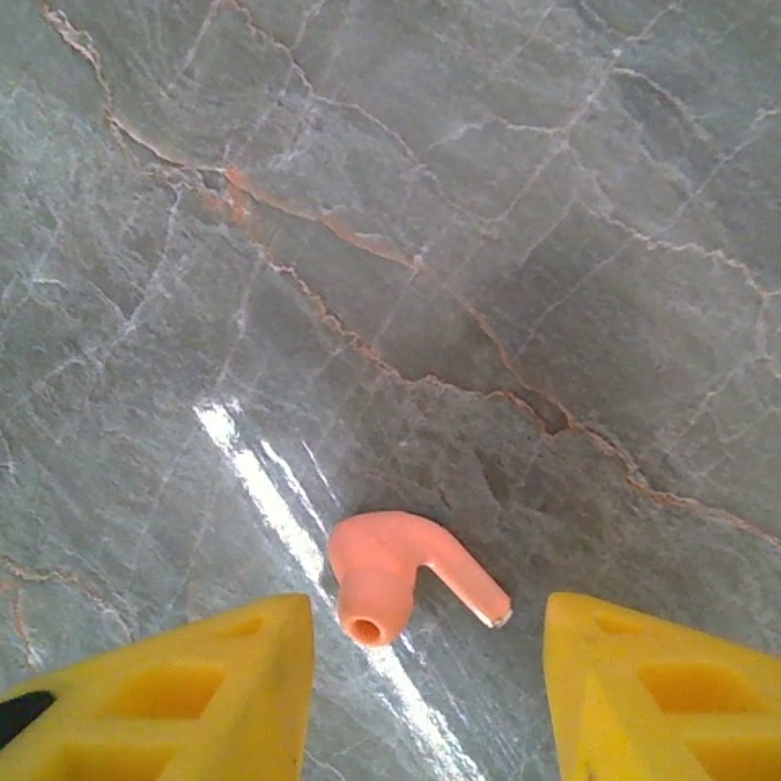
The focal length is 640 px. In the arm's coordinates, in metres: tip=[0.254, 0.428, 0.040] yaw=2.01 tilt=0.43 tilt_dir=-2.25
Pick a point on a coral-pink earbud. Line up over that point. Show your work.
Coral-pink earbud: pixel (378, 549)
Going straight down, the gripper lands at: (447, 583)
Offset right in the picture ≈ -0.011 m
Offset up in the picture ≈ 0.006 m
Picture right, in the arm's axes = (cos(yaw), sin(yaw)) = (cos(2.01), sin(2.01)) = (-0.425, 0.905)
Picture up, in the arm's axes = (-sin(yaw), cos(yaw)) = (-0.905, -0.425)
Move = offset right · picture right + offset up · picture up = -0.011 · (-0.425, 0.905) + 0.006 · (-0.905, -0.425) = (-0.001, -0.013) m
Target = tip + move = (0.254, 0.428) + (-0.001, -0.013) = (0.253, 0.415) m
Length of the move = √((-0.001)² + (-0.013)²) = 0.013 m
Lined up before moving (within 0.02 m)? 0.013 < 0.02, so yes
